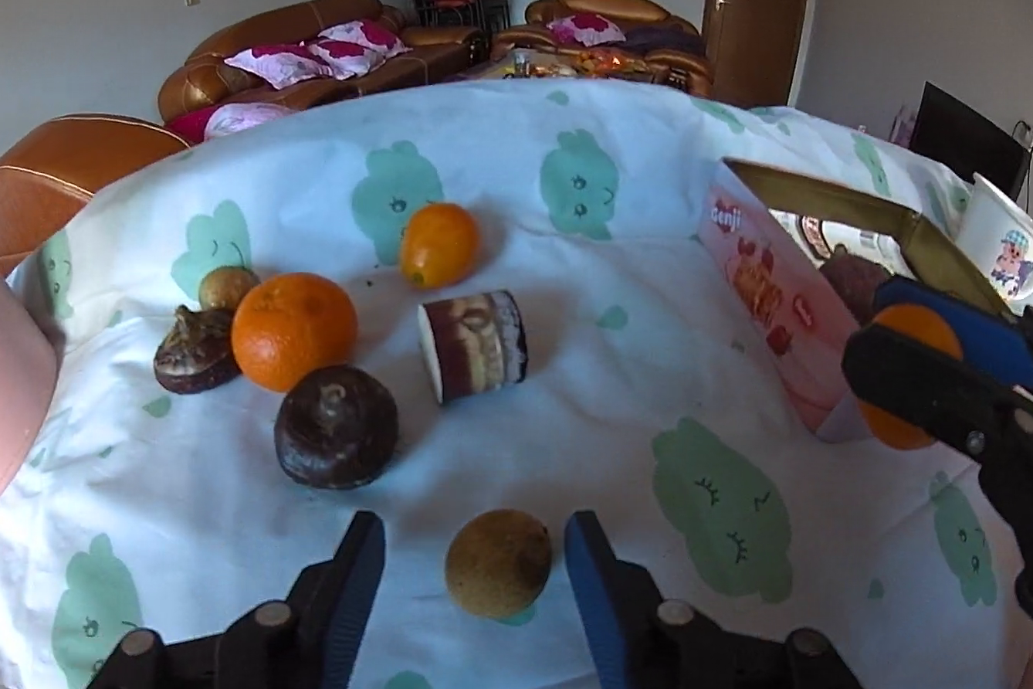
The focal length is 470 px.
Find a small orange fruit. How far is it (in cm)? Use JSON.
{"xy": [295, 324], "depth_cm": 14.7}
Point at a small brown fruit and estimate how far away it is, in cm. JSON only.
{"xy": [496, 568], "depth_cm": 10.6}
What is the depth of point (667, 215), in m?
0.23
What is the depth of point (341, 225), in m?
0.21
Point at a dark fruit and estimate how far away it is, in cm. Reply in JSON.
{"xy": [338, 425], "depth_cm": 13.2}
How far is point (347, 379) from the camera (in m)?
0.14
